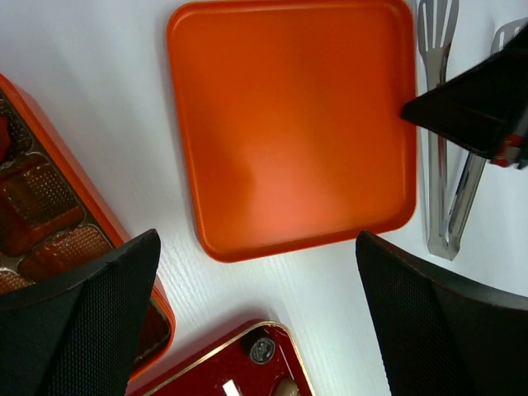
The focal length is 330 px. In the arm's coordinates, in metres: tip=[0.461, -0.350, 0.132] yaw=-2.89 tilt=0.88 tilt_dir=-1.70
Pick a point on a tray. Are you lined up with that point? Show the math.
Tray: pixel (292, 90)
Going straight down, the gripper lands at: (199, 213)
Offset right in the picture ≈ 0.071 m
Offset up in the picture ≈ 0.097 m
Picture right, in the arm's axes = (cos(yaw), sin(yaw)) = (cos(-2.89), sin(-2.89)) = (-0.969, -0.249)
Picture up, in the arm's axes = (-sin(yaw), cos(yaw)) = (0.249, -0.969)
Move = offset right * picture right + offset up * picture up = 0.071 * (-0.969, -0.249) + 0.097 * (0.249, -0.969) = (-0.045, -0.112) m
Goal = tip + move = (0.461, -0.350) + (-0.045, -0.112) = (0.416, -0.462) m
Distance to move = sqrt((-0.045)^2 + (-0.112)^2) = 0.121 m
Lined up (within 0.02 m)? 0.121 >= 0.02, so no
